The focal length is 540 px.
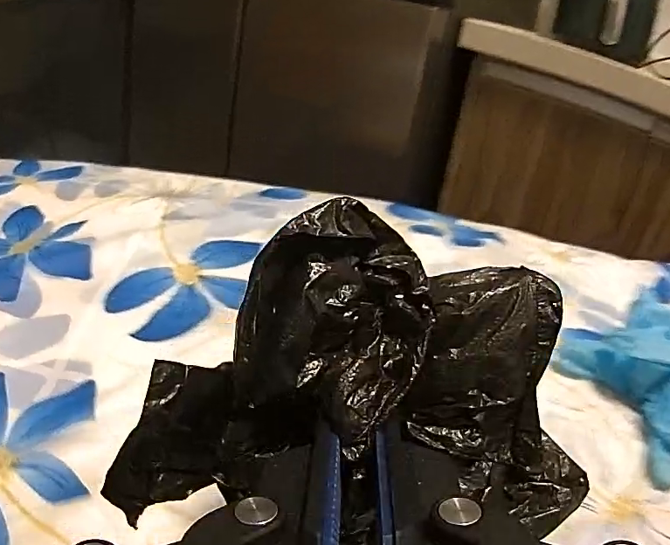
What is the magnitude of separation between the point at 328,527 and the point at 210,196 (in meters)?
0.353

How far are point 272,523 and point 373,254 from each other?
5.8 centimetres

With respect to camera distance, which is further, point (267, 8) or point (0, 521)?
point (267, 8)

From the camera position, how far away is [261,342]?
9.9 centimetres

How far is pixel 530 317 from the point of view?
113 mm

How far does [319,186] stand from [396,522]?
86.7 centimetres

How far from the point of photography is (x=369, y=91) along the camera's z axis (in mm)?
798

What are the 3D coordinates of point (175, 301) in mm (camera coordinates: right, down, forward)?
(-84, 15, 273)

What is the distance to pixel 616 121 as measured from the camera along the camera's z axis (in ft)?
2.387

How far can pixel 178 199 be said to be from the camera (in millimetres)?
384

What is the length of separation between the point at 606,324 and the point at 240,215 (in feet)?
0.881

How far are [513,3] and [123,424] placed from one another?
1.086 metres

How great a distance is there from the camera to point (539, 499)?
0.361 ft

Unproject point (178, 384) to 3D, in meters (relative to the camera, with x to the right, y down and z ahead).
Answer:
(-0.032, 0.023, 0.105)

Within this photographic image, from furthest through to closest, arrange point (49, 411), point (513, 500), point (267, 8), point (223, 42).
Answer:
point (223, 42) → point (267, 8) → point (49, 411) → point (513, 500)

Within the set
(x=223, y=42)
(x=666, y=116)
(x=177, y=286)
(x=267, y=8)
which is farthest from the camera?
(x=223, y=42)

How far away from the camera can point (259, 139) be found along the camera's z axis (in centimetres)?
94.9

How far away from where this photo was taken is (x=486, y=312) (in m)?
0.114

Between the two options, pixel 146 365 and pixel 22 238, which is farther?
pixel 22 238

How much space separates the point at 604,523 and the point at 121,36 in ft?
4.234

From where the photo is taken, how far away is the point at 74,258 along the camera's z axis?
0.947 feet

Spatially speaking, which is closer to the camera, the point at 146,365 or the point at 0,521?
the point at 0,521

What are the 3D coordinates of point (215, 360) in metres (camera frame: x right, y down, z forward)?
(-0.055, 0.040, 0.239)
